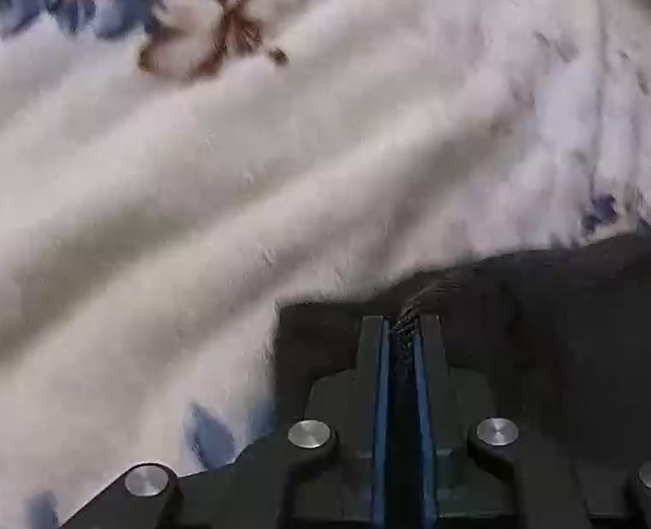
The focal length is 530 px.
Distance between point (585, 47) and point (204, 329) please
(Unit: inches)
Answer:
11.8
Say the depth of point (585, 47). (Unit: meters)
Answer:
0.300
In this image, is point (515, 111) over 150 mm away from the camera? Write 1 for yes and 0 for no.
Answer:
1
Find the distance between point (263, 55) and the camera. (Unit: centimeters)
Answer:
22.4
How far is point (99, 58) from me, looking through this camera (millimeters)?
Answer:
193
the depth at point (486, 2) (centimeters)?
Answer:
28.6
